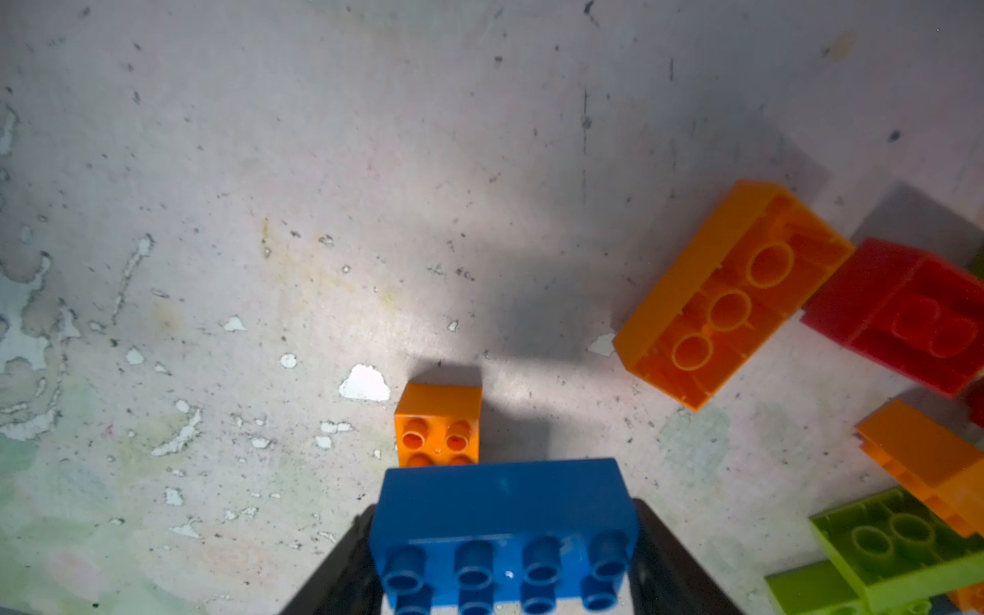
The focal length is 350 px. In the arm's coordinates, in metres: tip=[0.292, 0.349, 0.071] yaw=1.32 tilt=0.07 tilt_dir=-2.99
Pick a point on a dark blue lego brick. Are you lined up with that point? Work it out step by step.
Dark blue lego brick: pixel (483, 534)
Going straight down, the gripper lands at: (499, 515)
Gap right in the image ≈ -0.003 m
Gap up in the image ≈ 0.012 m (as if seen from straight overhead; perspective puts the point's pixel below the landing spot)
Image right, in the arm's axes = (cos(yaw), sin(yaw)) = (cos(1.32), sin(1.32)) = (0.248, 0.969)
Image up, in the arm's axes = (-sin(yaw), cos(yaw)) = (-0.969, 0.248)
Move = gap right × image right + gap up × image up = -0.003 × (0.248, 0.969) + 0.012 × (-0.969, 0.248) = (-0.012, 0.000) m
New position = tip + move = (0.292, 0.349) + (-0.012, 0.000) = (0.280, 0.349) m
Distance to move = √((-0.012)² + 0.000²) = 0.012 m
Lined up (within 0.02 m)? 0.012 < 0.02, so yes
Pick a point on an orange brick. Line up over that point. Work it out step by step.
Orange brick: pixel (438, 413)
Going straight down, the gripper lands at: (499, 515)
Gap right in the image ≈ -0.023 m
Gap up in the image ≈ 0.002 m
Image right, in the arm's axes = (cos(yaw), sin(yaw)) = (cos(1.32), sin(1.32)) = (0.248, 0.969)
Image up, in the arm's axes = (-sin(yaw), cos(yaw)) = (-0.969, 0.248)
Move = gap right × image right + gap up × image up = -0.023 × (0.248, 0.969) + 0.002 × (-0.969, 0.248) = (-0.008, -0.022) m
New position = tip + move = (0.292, 0.349) + (-0.008, -0.022) = (0.284, 0.327) m
Distance to move = √((-0.008)² + (-0.022)²) = 0.023 m
Lined up before the move (within 0.02 m)? 0.023 ≥ 0.02, so no
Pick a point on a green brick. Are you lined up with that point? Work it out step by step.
Green brick: pixel (900, 556)
Going straight down, the gripper lands at: (499, 515)
Gap right in the image ≈ 0.181 m
Gap up in the image ≈ -0.067 m
Image right, in the arm's axes = (cos(yaw), sin(yaw)) = (cos(1.32), sin(1.32)) = (0.248, 0.969)
Image up, in the arm's axes = (-sin(yaw), cos(yaw)) = (-0.969, 0.248)
Move = gap right × image right + gap up × image up = 0.181 × (0.248, 0.969) + (-0.067) × (-0.969, 0.248) = (0.110, 0.159) m
New position = tip + move = (0.292, 0.349) + (0.110, 0.159) = (0.402, 0.508) m
Distance to move = √(0.110² + 0.159²) = 0.193 m
Lined up (within 0.02 m)? 0.193 ≥ 0.02, so no
